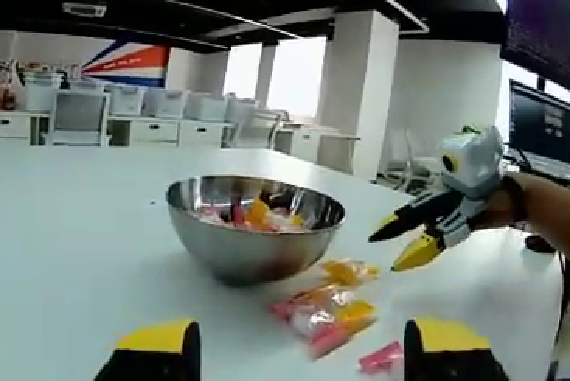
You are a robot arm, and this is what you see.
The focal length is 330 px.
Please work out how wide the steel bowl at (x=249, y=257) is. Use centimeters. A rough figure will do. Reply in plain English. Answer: The steel bowl at (x=249, y=257) has a width of 15 cm.
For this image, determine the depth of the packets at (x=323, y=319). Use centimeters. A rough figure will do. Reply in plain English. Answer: The distance between the lens and the packets at (x=323, y=319) is 27 cm.
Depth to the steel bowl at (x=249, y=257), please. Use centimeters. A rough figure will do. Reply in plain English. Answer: From where the picture was taken, the steel bowl at (x=249, y=257) is about 28 cm away.
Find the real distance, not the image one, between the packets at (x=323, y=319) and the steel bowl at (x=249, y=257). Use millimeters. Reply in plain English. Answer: Going straight from the packets at (x=323, y=319) to the steel bowl at (x=249, y=257) covers 87 mm.
